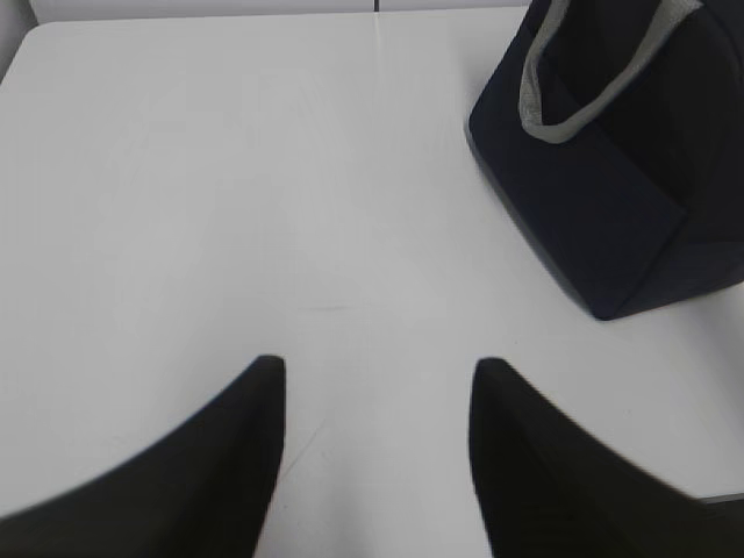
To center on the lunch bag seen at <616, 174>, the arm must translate right.
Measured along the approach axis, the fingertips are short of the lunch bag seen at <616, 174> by 10.5 inches.
